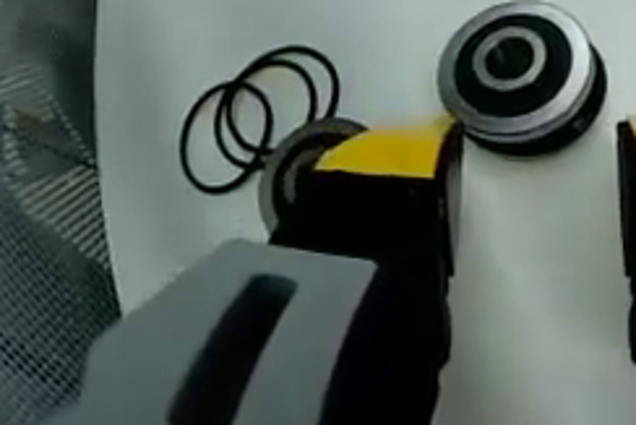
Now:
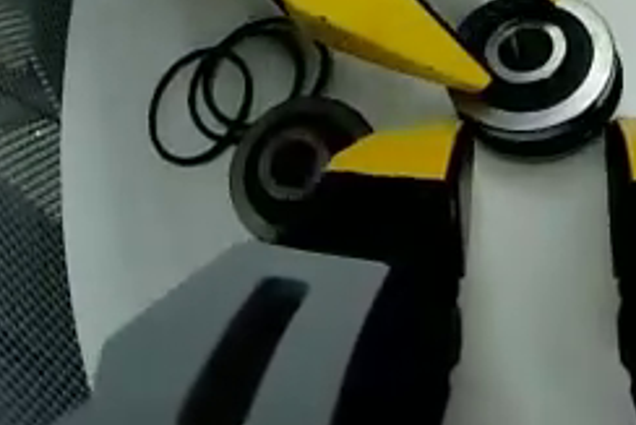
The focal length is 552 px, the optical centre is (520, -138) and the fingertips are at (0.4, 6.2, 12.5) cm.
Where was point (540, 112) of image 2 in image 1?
[526, 115]
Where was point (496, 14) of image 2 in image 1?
[482, 27]
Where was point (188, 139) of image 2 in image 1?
[218, 169]
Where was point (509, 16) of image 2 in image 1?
[494, 28]
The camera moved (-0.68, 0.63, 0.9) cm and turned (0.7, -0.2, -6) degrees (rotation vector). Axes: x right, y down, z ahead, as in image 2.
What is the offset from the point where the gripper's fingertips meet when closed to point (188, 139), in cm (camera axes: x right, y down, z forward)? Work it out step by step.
Same point in image 1: (218, 169)
Lens distortion: too large to triangulate
Estimated depth ≈ 13.1 cm
Right of the camera ≈ -10.2 cm
Down from the camera ≈ 8.5 cm
Offset = (right, down, depth) − fingertips = (-10.2, 8.5, 13.1) − (0.4, 6.2, 12.5) = (-10.6, 2.3, 0.6) cm
Between the fingers? no
